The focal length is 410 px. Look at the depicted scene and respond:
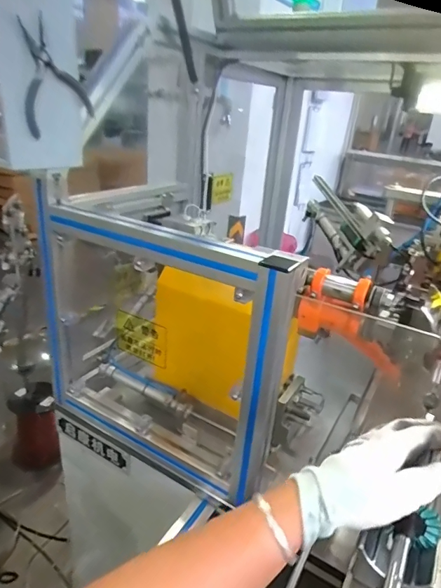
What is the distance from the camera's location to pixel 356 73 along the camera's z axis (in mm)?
1197

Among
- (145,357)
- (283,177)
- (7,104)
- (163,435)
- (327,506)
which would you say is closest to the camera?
(327,506)

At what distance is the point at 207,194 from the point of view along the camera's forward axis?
104.7 centimetres

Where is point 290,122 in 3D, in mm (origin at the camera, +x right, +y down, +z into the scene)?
(229, -559, 1348)

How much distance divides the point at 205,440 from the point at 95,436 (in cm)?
23.1

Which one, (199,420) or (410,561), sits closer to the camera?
(410,561)

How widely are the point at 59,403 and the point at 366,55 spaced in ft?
3.855

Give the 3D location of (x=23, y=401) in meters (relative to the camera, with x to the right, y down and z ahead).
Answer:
(-0.731, 0.397, 1.530)

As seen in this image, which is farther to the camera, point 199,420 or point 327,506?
point 199,420

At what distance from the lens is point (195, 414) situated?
0.759 m

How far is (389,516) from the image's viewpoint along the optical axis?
0.320 meters

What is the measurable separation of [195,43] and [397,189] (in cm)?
51.5

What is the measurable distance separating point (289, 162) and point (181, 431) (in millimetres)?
1010

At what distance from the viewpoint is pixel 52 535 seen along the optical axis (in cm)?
140.2

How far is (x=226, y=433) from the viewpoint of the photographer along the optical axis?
29.26 inches

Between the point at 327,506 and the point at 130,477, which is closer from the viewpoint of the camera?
the point at 327,506

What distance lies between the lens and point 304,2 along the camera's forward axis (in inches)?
47.97

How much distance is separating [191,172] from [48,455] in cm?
127.6

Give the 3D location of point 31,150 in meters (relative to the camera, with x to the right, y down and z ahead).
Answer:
(-0.224, -0.170, 0.488)

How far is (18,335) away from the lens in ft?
4.508

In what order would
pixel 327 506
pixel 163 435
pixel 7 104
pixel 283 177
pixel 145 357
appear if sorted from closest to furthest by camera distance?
pixel 327 506 → pixel 7 104 → pixel 145 357 → pixel 163 435 → pixel 283 177

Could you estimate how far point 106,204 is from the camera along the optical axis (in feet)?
2.458

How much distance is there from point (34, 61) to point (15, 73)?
0.035 m
